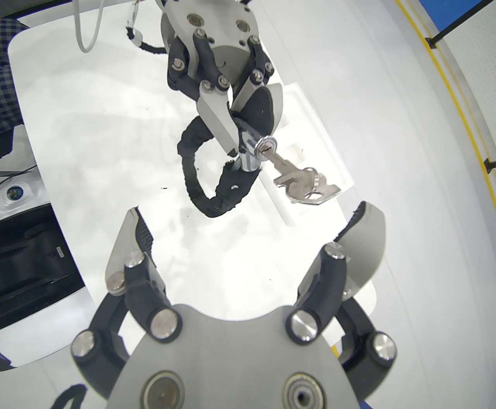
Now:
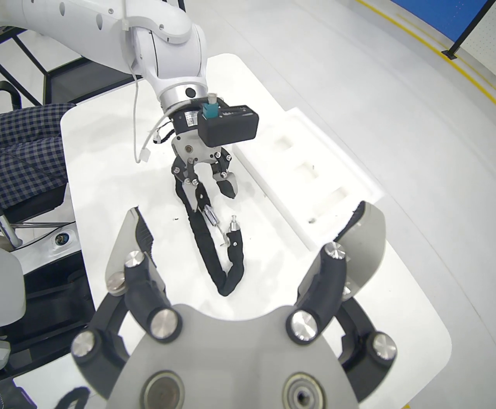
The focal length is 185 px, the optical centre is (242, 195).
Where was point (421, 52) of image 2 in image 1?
[407, 35]
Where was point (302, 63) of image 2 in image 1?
[295, 13]
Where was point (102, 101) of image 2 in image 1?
[63, 26]
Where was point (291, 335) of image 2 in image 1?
on the gripper
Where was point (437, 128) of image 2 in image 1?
[400, 116]
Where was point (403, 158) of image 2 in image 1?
[366, 139]
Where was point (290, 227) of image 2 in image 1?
[274, 204]
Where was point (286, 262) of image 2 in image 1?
[268, 233]
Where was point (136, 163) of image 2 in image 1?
[114, 118]
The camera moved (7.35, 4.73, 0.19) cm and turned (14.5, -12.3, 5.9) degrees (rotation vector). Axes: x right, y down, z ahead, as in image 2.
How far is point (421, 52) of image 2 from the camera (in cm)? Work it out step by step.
In image 1: (407, 35)
Lens distortion: too large to triangulate
Depth by eye ≈ 169.9 cm
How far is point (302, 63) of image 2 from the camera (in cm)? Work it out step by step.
In image 1: (295, 13)
Lens distortion: too large to triangulate
Depth by eye ≈ 158.6 cm
